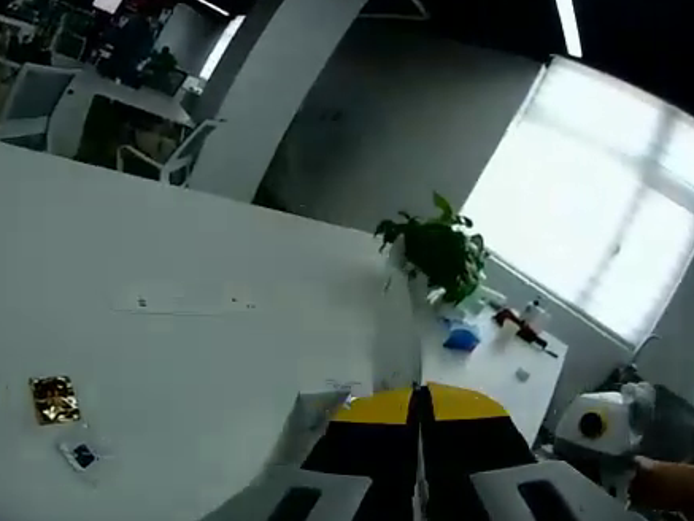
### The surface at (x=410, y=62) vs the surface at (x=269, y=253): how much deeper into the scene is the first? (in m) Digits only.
2.012

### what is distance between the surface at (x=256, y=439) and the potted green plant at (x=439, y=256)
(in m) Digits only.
0.796

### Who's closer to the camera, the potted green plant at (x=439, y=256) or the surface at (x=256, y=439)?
surface at (x=256, y=439)

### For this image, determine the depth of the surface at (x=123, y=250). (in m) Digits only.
0.577

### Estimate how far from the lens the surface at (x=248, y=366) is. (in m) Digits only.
0.517

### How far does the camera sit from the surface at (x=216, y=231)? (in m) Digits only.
0.891

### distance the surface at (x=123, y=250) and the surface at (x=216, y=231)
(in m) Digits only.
0.335

